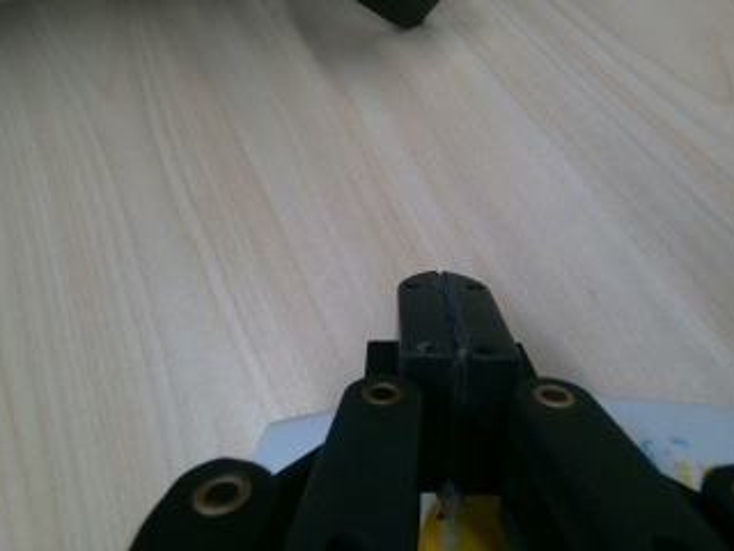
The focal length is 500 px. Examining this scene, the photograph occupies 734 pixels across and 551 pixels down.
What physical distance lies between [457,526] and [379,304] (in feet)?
0.225

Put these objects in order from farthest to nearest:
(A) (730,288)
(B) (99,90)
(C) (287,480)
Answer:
(B) (99,90), (A) (730,288), (C) (287,480)

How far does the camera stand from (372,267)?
0.143 metres

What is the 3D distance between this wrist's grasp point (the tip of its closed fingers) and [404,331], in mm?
33

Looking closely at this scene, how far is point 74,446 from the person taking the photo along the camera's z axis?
0.142 m

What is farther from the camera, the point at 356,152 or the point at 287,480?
the point at 356,152

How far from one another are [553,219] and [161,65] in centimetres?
15.9

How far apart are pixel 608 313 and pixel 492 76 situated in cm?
8.5

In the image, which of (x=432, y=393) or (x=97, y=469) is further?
(x=97, y=469)

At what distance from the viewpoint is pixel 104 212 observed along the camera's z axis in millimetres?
173

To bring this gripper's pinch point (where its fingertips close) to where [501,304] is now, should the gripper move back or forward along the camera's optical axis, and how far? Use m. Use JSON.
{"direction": "forward", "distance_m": 0.018}

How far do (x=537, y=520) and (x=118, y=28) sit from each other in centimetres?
23.8

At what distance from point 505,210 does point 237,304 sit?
0.269 ft

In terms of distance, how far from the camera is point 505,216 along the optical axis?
13.9cm

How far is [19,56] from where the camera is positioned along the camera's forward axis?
8.64 inches

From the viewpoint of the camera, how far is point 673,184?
131mm

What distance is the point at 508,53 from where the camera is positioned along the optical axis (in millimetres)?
162

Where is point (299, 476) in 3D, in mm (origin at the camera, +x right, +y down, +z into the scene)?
(-9, 26, 66)

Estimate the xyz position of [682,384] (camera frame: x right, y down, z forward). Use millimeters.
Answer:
(74, 25, 113)

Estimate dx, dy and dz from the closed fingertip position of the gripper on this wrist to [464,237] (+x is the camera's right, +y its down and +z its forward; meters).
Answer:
(0.014, -0.017, 0.028)

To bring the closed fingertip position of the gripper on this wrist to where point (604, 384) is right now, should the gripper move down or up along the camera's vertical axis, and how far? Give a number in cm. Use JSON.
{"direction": "down", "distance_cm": 2.0}

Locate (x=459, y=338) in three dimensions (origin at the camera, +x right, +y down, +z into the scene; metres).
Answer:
(0.015, 0.010, 0.077)

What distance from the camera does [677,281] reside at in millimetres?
122

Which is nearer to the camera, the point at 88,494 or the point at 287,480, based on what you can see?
the point at 287,480

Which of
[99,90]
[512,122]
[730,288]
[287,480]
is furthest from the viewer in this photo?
[99,90]

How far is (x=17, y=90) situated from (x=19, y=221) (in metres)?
0.068

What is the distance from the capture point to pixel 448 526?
0.078 metres
